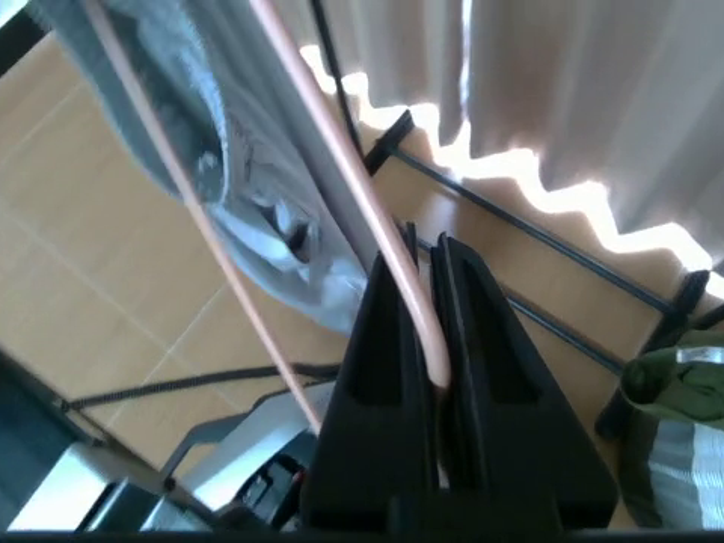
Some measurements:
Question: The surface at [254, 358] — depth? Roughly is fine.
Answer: 110 cm

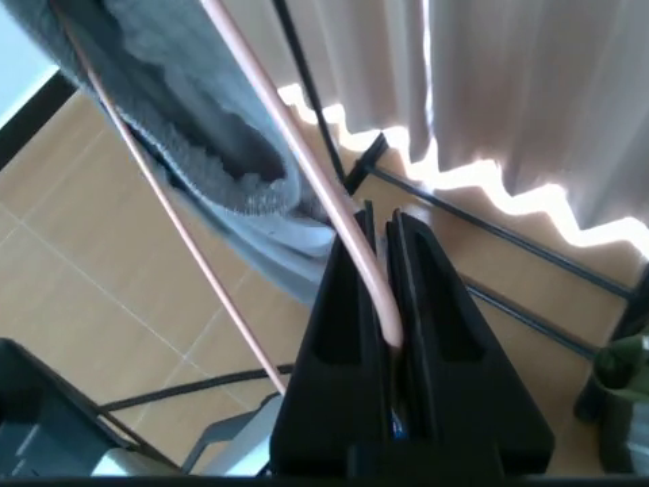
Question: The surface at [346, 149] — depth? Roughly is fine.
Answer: 125 cm

